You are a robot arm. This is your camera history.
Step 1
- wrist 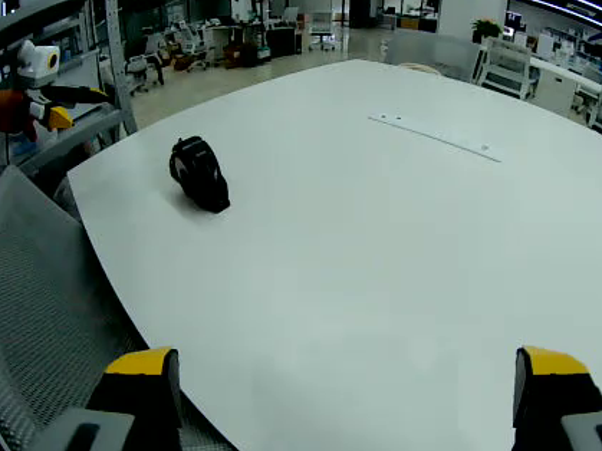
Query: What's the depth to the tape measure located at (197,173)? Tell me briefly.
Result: About 0.373 m.
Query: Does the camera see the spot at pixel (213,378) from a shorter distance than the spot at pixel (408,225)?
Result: Yes
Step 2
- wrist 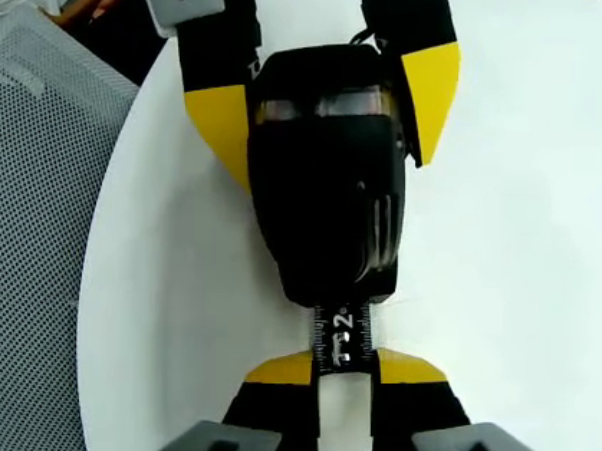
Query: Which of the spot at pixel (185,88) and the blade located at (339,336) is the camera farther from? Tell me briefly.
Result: It would be the blade located at (339,336).
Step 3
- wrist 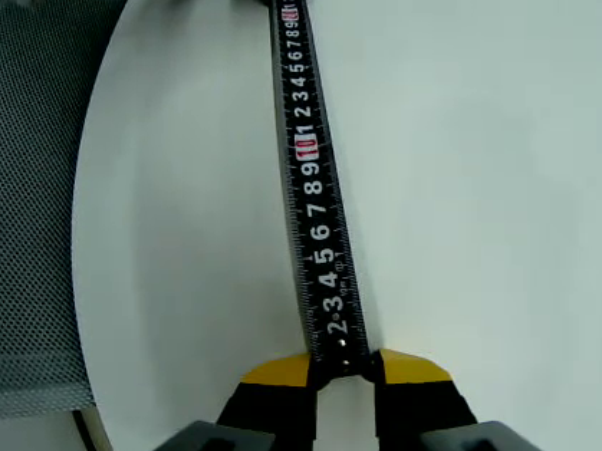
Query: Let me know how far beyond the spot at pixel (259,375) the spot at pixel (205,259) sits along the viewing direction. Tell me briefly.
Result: Around 0.056 m deeper.
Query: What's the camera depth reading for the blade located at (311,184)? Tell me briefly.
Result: About 0.128 m.
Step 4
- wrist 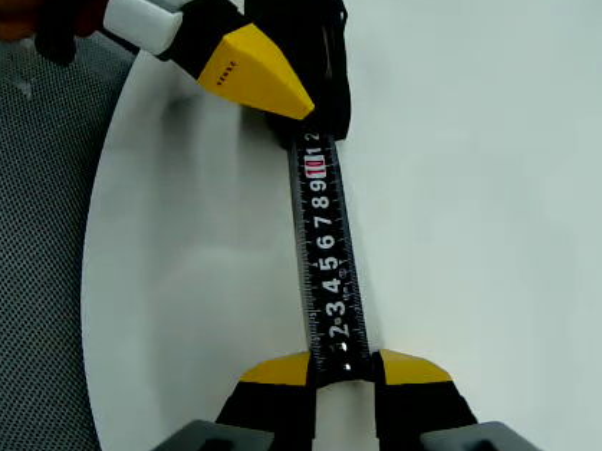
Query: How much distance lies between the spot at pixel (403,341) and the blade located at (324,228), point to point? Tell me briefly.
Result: It's about 0.062 m.
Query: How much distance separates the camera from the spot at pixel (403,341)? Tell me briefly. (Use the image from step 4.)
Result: Close to 0.123 m.
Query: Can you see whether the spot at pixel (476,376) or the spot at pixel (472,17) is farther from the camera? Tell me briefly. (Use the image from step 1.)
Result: The spot at pixel (472,17) is further.
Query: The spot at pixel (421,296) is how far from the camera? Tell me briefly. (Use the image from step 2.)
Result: Maybe 0.128 m.
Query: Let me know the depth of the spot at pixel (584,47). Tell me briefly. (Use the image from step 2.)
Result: 0.167 m or so.
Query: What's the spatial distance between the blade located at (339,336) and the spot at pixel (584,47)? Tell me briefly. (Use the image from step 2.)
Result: Roughly 0.359 m in a straight line.
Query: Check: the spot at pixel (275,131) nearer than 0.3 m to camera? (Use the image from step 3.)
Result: Yes
